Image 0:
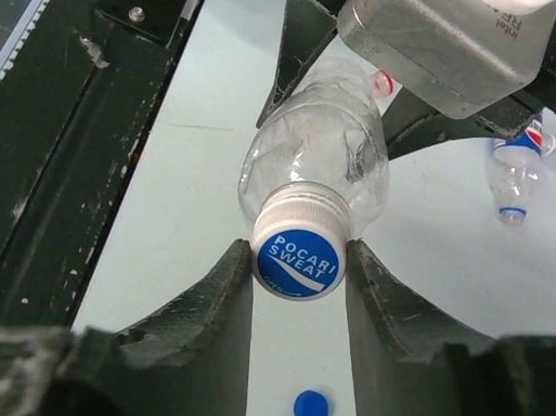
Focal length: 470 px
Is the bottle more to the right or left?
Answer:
right
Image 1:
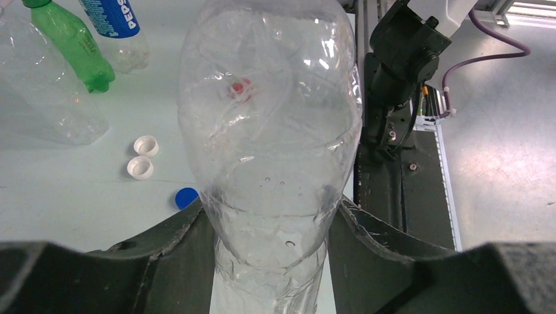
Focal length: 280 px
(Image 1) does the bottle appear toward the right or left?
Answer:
left
